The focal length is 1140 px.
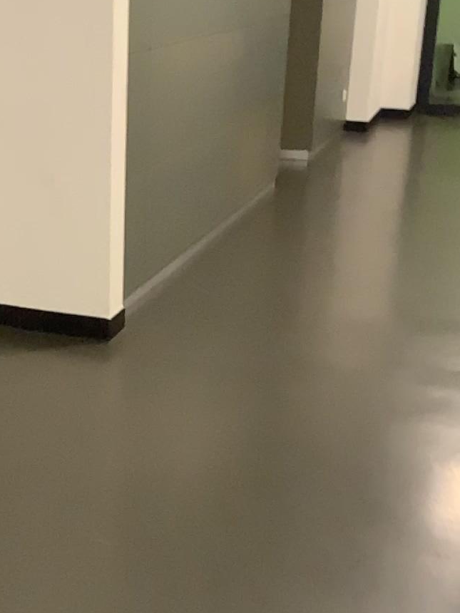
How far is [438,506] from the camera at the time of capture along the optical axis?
327 cm

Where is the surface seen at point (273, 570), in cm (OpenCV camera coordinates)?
(11, 67, 289)

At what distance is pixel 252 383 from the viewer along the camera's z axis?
4.14 m

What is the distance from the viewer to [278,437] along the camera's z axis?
3690 mm

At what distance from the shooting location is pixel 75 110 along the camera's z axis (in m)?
4.33

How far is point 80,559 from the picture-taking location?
2876 mm

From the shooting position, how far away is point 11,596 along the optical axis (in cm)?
268

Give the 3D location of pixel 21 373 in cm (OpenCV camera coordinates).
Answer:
(-77, 25, 415)

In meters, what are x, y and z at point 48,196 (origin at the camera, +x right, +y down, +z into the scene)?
(-0.72, -0.44, 4.48)

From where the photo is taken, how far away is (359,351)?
4503 millimetres

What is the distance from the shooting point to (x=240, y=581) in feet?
9.30

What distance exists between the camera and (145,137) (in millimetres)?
4833
